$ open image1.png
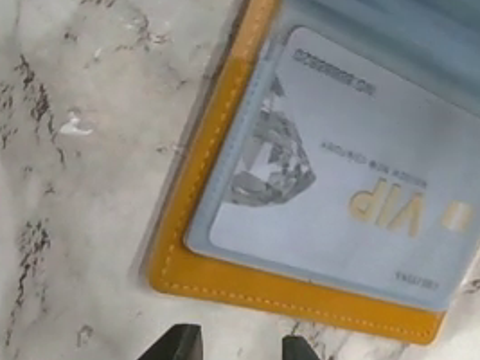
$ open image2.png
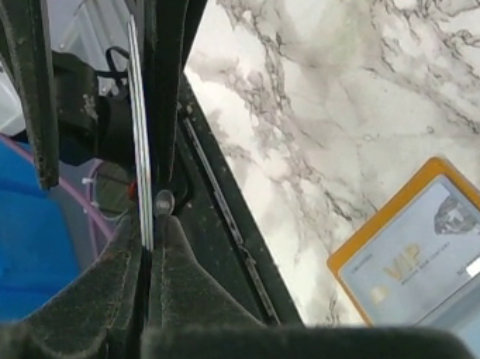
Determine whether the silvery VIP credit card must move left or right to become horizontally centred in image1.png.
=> left
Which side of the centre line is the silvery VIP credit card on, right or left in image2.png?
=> right
